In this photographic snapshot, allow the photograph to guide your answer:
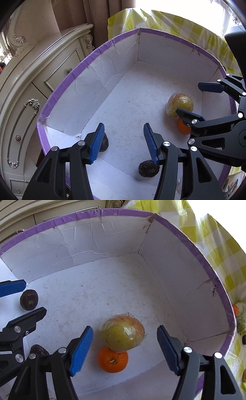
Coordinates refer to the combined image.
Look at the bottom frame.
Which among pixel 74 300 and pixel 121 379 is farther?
pixel 74 300

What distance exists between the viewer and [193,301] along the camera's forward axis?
171mm

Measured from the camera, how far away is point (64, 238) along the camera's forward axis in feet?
0.499

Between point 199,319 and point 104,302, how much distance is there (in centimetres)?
17.1

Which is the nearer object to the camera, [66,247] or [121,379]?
[121,379]

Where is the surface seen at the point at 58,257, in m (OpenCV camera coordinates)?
(-0.123, -0.081, 0.179)

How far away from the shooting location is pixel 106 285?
0.213 m

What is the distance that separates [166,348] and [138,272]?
0.187m

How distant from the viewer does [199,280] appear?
152 mm

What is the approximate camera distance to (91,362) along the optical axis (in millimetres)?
154

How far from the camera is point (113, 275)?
22.4cm

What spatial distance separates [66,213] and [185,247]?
384mm

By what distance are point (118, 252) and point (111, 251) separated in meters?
0.017

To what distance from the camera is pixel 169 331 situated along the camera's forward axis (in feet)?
0.645

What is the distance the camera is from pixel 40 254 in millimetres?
148

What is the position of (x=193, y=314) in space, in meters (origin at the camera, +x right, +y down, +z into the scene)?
(0.126, 0.026, 0.175)

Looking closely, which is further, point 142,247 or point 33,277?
point 142,247
